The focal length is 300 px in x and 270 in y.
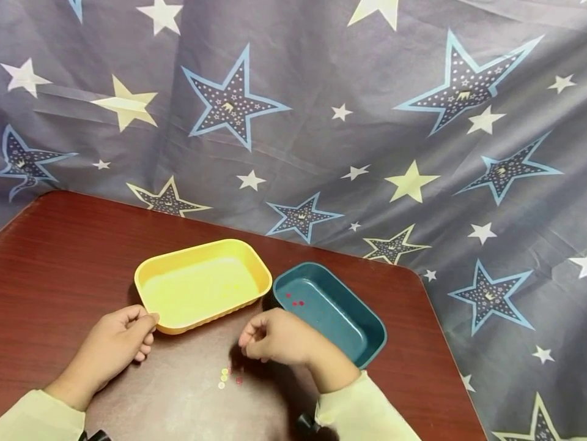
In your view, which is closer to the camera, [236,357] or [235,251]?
[236,357]

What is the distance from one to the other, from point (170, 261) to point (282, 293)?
25.3 centimetres

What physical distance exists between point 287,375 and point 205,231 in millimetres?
422

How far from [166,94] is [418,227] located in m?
0.669

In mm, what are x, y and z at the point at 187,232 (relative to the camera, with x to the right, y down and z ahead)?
(-269, 33, 741)

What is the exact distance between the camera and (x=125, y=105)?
1.746 feet

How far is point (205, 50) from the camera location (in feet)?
1.480

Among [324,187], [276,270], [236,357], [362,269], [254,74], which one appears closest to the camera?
[254,74]

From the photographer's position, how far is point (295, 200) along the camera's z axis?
0.709 meters

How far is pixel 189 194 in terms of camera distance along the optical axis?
67.9 cm

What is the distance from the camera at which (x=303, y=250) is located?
31.92 inches

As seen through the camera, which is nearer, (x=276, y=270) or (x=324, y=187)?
(x=324, y=187)

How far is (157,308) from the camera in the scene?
55.9 cm

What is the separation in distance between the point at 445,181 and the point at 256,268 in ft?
1.447

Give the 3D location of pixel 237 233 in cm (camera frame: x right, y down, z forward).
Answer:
(-15.1, 4.0, 78.4)

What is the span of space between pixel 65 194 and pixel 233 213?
1.288ft

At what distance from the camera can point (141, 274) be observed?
1.733ft

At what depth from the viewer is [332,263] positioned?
2.617 feet

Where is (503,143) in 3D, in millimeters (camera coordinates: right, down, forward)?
(397, -161, 578)

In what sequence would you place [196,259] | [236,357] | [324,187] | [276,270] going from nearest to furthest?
[236,357] → [196,259] → [324,187] → [276,270]

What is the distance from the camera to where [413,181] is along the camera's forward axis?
0.656 meters

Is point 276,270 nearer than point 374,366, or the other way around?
point 374,366

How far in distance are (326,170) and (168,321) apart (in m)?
0.459
